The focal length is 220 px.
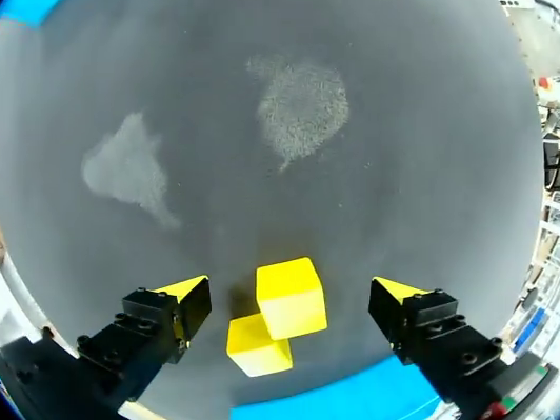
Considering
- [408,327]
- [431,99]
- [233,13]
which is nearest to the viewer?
[408,327]

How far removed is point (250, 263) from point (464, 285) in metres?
0.21

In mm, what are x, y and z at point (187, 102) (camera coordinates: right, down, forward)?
(-48, -54, 96)

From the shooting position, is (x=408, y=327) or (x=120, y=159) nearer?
(x=408, y=327)

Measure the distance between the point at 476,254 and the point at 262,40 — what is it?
9.63 inches

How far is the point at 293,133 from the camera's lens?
106 mm

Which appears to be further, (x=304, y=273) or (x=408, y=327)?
(x=304, y=273)

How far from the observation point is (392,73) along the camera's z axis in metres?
0.10

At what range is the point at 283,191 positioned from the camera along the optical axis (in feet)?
0.37

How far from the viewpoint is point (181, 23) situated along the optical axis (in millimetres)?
81

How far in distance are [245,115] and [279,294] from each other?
88 millimetres

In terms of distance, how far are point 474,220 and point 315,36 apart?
0.19 metres

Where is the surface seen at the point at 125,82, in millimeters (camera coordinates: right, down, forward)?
(-89, -70, 87)

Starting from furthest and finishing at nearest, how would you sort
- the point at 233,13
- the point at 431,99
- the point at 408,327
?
the point at 431,99
the point at 233,13
the point at 408,327

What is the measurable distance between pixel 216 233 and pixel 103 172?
8.0 cm

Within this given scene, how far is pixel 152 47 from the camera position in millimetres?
84

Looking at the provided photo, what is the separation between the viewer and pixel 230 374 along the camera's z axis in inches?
6.04

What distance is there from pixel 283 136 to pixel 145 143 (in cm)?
7.4

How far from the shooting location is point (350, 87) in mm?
102

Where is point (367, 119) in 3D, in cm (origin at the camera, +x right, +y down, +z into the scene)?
(4.8, -4.9, 10.7)

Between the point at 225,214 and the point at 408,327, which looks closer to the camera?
the point at 408,327

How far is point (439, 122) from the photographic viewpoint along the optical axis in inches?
4.35

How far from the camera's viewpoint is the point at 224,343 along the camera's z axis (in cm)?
14.1
